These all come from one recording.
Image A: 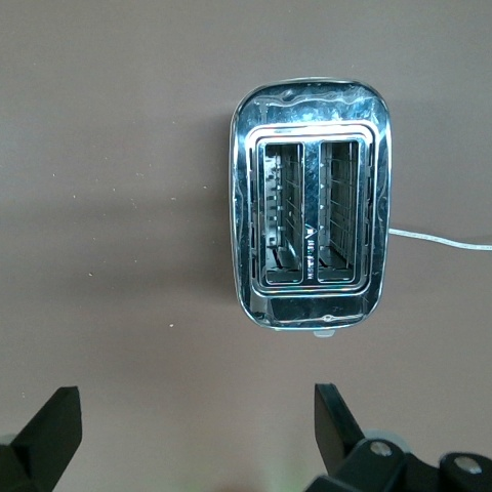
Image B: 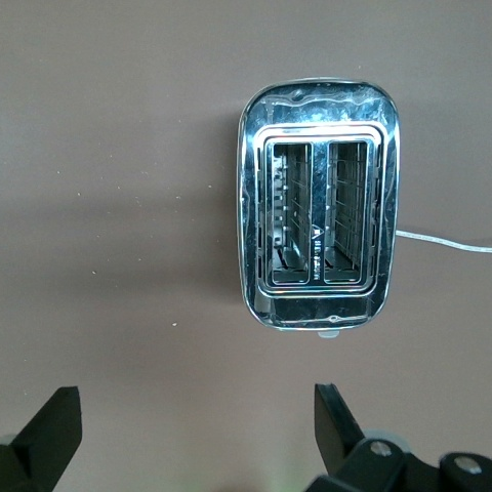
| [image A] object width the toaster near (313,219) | 16 centimeters |
